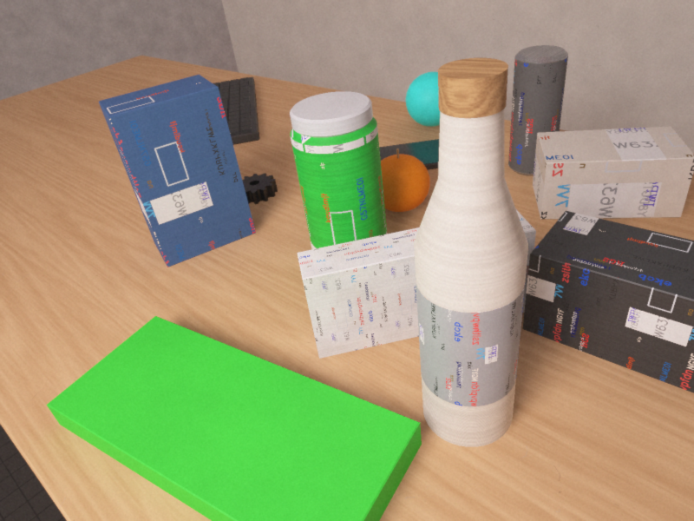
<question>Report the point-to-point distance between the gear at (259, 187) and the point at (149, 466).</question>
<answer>approx 0.380 m</answer>
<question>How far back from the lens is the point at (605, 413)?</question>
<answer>Roughly 0.351 m from the viewpoint.</answer>
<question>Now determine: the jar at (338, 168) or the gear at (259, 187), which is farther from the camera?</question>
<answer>the gear</answer>
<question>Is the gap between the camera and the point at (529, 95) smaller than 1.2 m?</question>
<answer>Yes.</answer>
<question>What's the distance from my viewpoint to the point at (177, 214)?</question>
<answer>Roughly 0.534 m.</answer>
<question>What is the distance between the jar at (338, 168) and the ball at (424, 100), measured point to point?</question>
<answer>I'd say 0.339 m.</answer>
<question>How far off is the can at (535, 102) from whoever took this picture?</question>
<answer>The can at (535, 102) sits about 0.567 m away.</answer>
